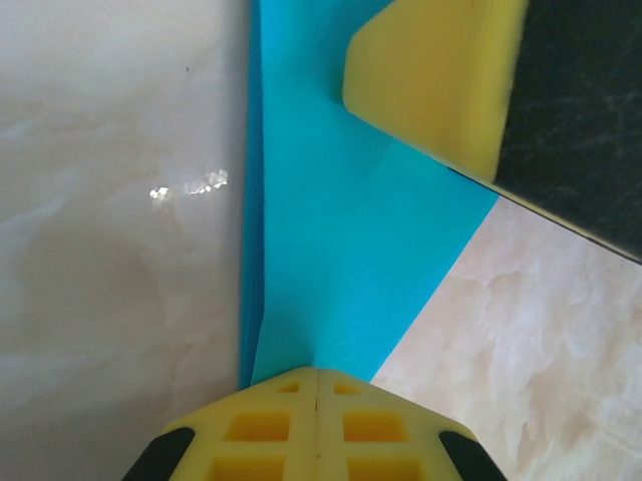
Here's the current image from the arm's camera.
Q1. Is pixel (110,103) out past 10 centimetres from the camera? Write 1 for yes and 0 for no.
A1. 0

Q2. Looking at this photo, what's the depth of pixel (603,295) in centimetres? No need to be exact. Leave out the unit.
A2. 17

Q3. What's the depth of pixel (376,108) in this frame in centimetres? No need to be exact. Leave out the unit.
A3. 7

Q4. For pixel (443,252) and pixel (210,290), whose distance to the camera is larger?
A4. pixel (443,252)

